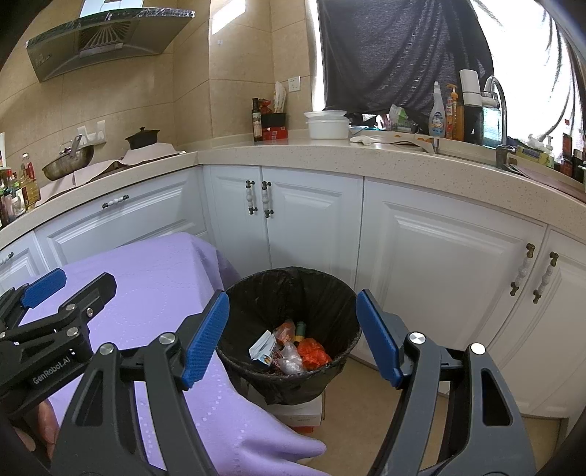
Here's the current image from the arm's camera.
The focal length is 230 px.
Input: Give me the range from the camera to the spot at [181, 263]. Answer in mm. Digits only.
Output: 388
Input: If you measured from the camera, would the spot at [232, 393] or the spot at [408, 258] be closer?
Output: spot at [232, 393]
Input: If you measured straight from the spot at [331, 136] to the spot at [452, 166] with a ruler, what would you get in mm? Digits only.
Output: 594
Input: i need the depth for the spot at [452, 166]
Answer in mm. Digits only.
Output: 307
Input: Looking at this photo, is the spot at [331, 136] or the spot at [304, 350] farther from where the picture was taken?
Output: spot at [331, 136]
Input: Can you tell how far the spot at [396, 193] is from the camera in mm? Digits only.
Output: 431
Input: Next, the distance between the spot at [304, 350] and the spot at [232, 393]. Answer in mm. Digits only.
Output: 252
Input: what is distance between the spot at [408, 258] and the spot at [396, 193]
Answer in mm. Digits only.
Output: 151
